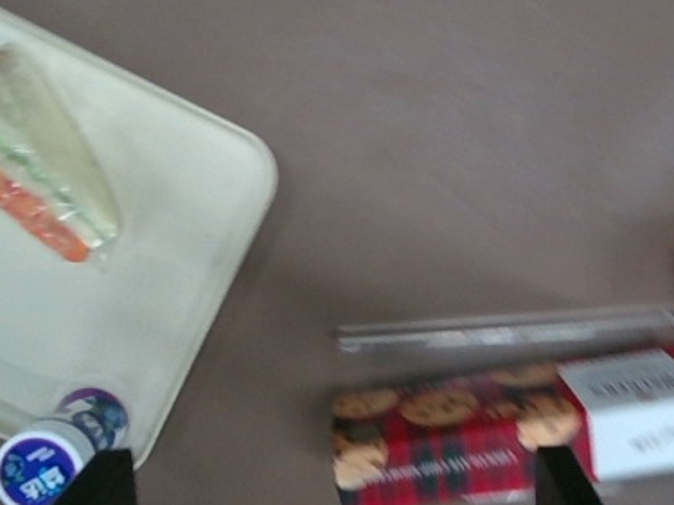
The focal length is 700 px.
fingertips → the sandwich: 32.9 centimetres
